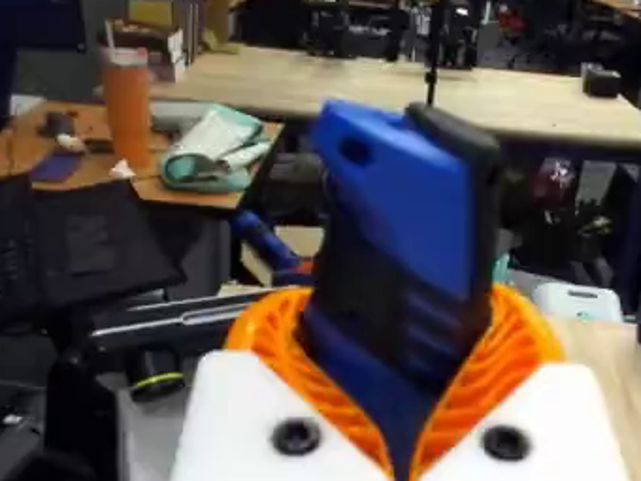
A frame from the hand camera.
[INFO] deeper object, the spot at (270, 129) vs the spot at (564, 204): spot at (564, 204)
[INFO] distance camera to the spot at (511, 33) (feet): 20.2
[INFO] proximity winner the spot at (530, 83) vs the spot at (304, 97): spot at (304, 97)
